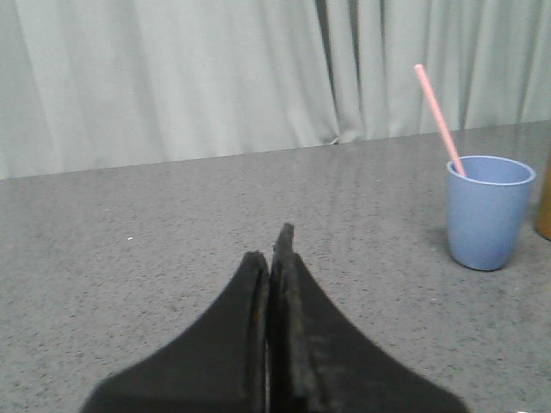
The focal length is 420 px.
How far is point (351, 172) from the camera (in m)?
0.713
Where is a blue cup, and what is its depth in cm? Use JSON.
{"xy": [488, 200], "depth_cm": 40.1}
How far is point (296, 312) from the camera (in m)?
0.085
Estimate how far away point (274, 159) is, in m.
0.787
